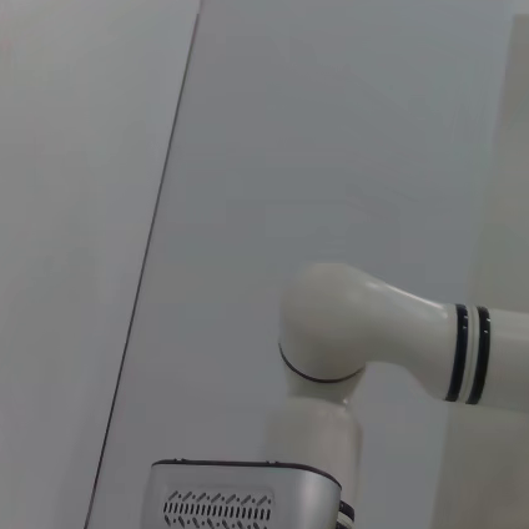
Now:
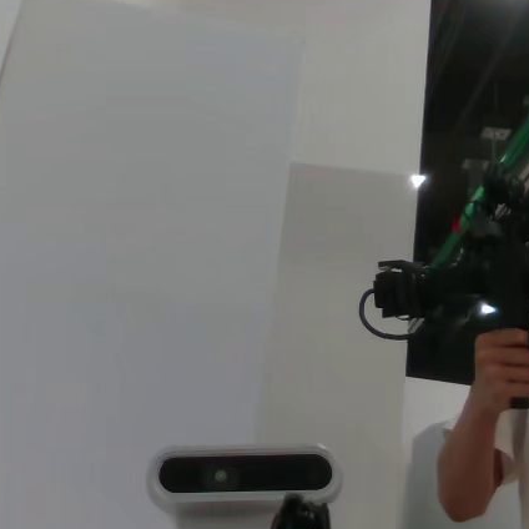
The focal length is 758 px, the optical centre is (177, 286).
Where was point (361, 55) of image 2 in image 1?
out of view
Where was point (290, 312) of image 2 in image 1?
[512, 183]
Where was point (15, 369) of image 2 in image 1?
[233, 249]
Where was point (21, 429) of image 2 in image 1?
[240, 303]
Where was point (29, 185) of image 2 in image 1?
[241, 73]
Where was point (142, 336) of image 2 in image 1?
[351, 217]
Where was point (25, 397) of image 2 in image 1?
[242, 274]
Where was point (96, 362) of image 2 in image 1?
[307, 242]
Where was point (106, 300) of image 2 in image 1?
[316, 183]
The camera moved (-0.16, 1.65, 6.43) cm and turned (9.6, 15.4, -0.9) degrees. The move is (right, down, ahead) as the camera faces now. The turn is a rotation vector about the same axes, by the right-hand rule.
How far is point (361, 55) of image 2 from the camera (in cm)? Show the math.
Same point in image 1: out of view, so can't triangulate
Depth ≈ 208.7 cm
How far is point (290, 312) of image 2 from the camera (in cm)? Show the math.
Same point in image 1: (512, 183)
Lens distortion: small
Without the rotation = (512, 183) rotated by (-9.6, -15.4, 0.9) degrees = (288, 318)
Disparity in y = 318 - 312 = 6 px, too small to triangulate
Depth ≈ 185.5 cm
